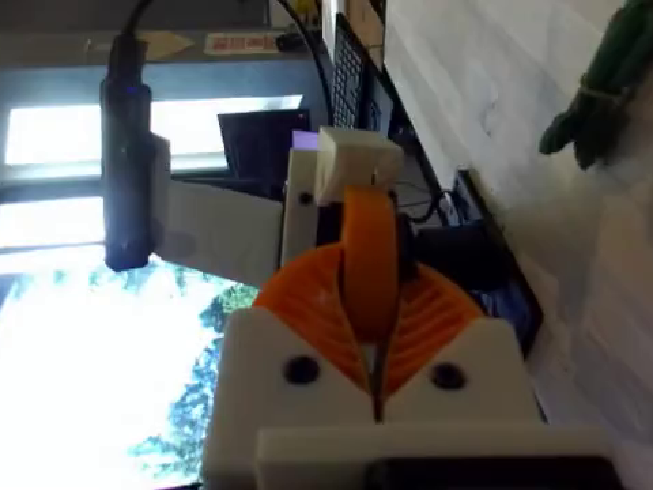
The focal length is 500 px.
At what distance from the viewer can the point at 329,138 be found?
244 millimetres

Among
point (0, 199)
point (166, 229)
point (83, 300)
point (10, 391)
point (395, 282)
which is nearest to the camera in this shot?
point (395, 282)

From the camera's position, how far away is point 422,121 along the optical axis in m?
0.66

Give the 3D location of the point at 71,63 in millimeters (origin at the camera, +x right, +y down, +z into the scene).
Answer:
(-1529, -1098, 3114)

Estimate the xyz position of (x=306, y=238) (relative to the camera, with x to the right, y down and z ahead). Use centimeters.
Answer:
(-1.1, -0.4, 28.9)

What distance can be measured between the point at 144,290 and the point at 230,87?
4.557 feet

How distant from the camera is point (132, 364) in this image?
2.81 m

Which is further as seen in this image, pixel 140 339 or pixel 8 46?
pixel 8 46

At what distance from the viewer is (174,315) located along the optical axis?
3021 millimetres

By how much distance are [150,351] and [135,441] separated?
1.629 ft

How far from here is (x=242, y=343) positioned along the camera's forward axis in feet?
0.48

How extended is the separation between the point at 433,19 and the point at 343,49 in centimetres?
49.1

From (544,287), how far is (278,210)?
0.21m

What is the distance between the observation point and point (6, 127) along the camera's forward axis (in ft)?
10.89

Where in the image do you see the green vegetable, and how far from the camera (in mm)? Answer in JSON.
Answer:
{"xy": [612, 74], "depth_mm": 240}

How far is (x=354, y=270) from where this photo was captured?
0.17 m

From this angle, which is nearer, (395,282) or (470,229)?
(395,282)

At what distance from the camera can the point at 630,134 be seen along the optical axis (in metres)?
0.26
